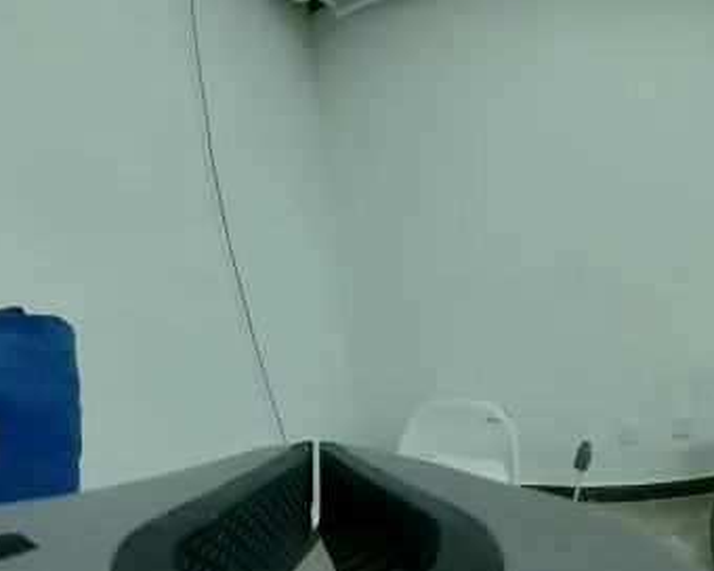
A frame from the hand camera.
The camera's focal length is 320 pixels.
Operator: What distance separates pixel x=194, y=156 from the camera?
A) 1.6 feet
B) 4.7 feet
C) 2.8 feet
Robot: C)
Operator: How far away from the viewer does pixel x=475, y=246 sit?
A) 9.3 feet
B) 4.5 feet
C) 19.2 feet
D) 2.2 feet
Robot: B)
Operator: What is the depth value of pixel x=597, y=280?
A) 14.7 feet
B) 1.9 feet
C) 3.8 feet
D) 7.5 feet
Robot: C)
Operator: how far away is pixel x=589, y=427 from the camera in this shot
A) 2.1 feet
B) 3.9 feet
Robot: B)
